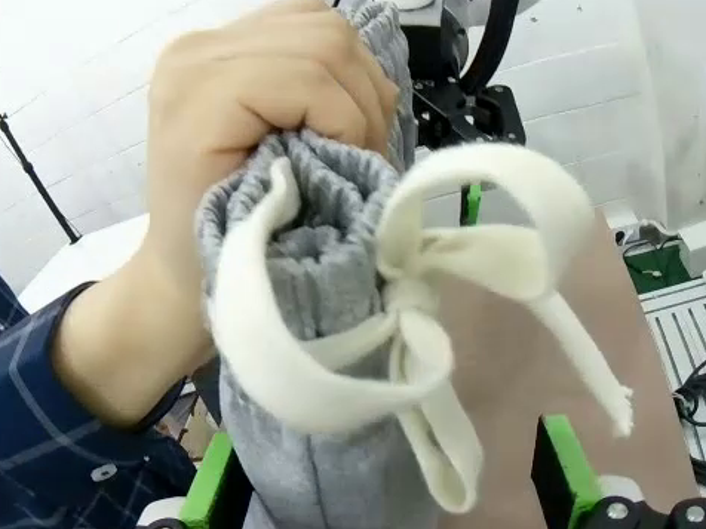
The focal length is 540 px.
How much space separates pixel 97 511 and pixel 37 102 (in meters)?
1.783

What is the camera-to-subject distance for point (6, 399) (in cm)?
17.7

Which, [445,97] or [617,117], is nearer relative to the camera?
[445,97]

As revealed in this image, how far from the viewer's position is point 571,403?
1.771 ft

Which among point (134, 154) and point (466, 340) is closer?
point (466, 340)

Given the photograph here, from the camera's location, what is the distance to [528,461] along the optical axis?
506 mm

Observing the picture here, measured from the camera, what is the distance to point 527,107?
1527mm

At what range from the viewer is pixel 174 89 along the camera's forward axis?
14.6 centimetres

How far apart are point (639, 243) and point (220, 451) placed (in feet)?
5.047

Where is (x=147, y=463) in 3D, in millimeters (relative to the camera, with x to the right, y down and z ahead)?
(-259, 254, 616)

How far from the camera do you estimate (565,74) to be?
56.93 inches

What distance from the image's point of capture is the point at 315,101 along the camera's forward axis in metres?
0.143

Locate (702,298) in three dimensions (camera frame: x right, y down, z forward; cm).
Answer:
(53.6, 5.2, 70.2)

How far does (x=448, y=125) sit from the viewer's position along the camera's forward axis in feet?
0.985

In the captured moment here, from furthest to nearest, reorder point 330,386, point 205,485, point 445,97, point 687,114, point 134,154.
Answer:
point 134,154 > point 687,114 > point 445,97 > point 205,485 > point 330,386

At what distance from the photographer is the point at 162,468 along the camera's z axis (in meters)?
0.637

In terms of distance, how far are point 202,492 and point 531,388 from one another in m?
0.529

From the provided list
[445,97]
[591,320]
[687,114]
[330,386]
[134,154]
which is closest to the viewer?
[330,386]

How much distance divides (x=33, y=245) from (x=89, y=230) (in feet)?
1.247

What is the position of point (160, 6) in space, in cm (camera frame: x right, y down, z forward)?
(-61.2, -83.3, 151.5)

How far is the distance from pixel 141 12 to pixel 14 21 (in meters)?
0.557

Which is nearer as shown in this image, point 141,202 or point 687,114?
point 687,114

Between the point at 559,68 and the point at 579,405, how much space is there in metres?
1.223
